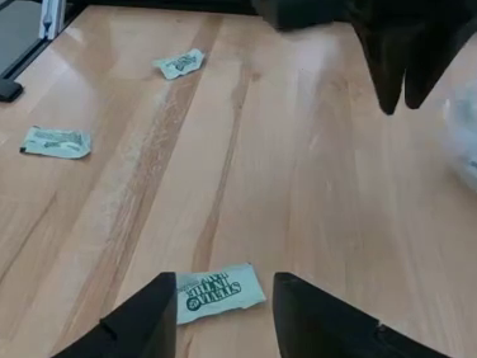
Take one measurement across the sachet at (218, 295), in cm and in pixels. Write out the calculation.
Actual size ≈ 2.5 cm
Edges: (215, 271), (221, 313)
Size in the image = √((221 − 215)² + (313 − 271)²) = 42 px
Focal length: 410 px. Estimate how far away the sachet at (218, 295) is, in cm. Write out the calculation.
Depth = focal length × actual size ÷ size in the image = 410 × 2.5 ÷ 42 = 24.4 cm
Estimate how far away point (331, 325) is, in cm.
7.4
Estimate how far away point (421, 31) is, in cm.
23.0
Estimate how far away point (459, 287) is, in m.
0.235
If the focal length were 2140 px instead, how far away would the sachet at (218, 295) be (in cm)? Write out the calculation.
Depth = focal length × actual size ÷ size in the image = 2140 × 2.5 ÷ 42 = 127.4 cm
